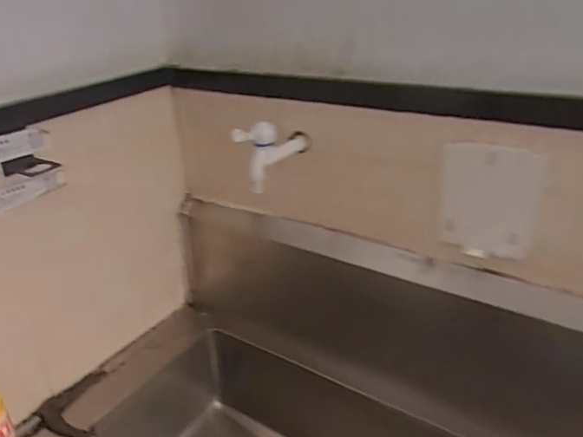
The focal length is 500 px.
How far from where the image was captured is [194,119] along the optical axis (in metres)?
0.895

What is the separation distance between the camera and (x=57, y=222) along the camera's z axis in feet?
3.019

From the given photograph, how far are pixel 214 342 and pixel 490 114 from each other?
648 mm

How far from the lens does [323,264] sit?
806 mm

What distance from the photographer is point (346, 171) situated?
29.49 inches

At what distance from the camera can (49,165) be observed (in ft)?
2.284

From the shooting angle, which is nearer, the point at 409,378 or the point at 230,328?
the point at 409,378

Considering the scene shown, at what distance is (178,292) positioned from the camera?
39.69 inches

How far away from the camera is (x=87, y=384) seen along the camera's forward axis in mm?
865

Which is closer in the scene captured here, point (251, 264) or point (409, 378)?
point (409, 378)

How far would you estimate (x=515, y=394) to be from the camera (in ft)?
2.326

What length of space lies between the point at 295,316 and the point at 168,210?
1.046 feet

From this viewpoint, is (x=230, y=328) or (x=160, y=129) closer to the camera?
(x=160, y=129)

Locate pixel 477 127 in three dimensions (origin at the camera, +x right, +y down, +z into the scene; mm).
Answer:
(223, -109, 608)

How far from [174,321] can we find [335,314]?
0.347 m

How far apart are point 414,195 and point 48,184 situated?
55.3 cm

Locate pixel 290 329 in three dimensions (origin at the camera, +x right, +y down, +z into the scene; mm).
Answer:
(-3, 207, 933)

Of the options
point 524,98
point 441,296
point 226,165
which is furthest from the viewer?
point 226,165

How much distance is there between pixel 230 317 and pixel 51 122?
500 mm

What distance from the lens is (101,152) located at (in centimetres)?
84.1

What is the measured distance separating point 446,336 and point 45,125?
67.3 cm

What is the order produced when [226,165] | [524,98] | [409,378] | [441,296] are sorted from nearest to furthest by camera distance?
[524,98], [441,296], [409,378], [226,165]

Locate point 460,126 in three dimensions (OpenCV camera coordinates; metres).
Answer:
(0.207, -0.114, 0.624)
